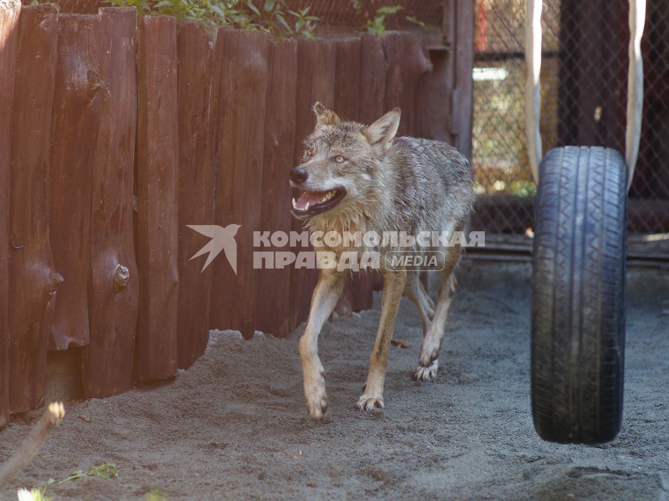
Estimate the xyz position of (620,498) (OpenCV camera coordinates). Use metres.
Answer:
(1.18, 1.02, 2.94)

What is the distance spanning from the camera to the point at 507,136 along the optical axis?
10.2m

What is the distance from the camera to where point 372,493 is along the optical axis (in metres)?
3.05

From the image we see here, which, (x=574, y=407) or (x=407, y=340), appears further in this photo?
(x=407, y=340)

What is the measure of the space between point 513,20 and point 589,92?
2.70 metres

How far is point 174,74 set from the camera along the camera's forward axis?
13.5ft

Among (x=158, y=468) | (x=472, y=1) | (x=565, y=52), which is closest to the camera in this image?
(x=158, y=468)

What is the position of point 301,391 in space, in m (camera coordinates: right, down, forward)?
(-0.21, 0.89, 4.51)

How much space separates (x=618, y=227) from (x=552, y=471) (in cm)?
120

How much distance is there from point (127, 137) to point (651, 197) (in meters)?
8.89

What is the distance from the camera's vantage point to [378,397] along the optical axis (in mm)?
4270

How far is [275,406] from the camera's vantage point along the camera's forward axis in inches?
166

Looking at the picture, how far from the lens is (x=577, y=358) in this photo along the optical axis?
8.98ft

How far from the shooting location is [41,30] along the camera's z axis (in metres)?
3.36

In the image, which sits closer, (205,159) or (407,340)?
(205,159)

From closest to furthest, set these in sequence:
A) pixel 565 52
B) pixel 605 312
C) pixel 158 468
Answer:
pixel 605 312 < pixel 158 468 < pixel 565 52

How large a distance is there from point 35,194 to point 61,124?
1.26 feet

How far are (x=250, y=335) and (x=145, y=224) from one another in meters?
1.36

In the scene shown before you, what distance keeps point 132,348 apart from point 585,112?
317 inches

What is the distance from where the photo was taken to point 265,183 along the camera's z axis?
16.8 feet

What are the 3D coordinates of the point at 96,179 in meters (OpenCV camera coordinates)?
(-1.25, -0.37, 3.74)

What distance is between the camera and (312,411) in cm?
394

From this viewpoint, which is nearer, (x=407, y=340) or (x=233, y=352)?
(x=233, y=352)
